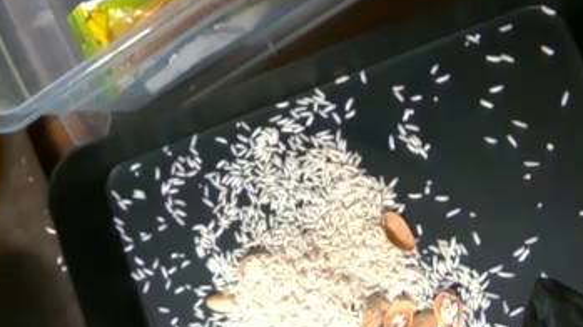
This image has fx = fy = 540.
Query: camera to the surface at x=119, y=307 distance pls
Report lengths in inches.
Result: Estimated at 11.3 inches.
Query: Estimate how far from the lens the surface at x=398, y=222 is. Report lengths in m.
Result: I'd say 0.268 metres.
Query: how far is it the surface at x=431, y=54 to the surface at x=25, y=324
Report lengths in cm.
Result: approx 27.0 centimetres
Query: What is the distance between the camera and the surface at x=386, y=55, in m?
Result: The camera is 0.263 metres from the surface at x=386, y=55.
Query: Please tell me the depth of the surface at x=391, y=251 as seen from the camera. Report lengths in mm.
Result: Close to 269 millimetres.
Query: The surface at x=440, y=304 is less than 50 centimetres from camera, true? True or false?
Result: True.
